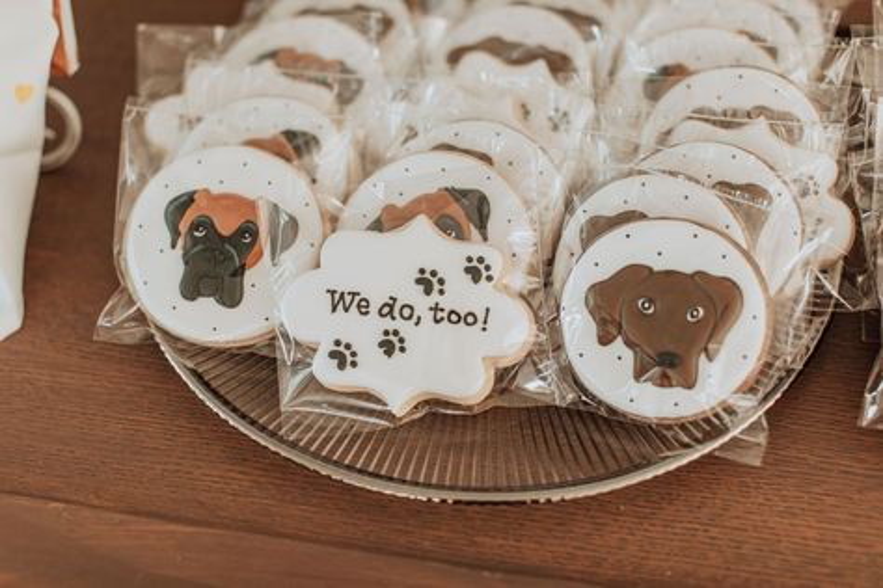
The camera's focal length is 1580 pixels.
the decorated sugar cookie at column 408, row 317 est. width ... 0.094 m
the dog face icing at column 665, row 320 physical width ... 0.052 m
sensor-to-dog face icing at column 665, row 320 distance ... 0.570 m
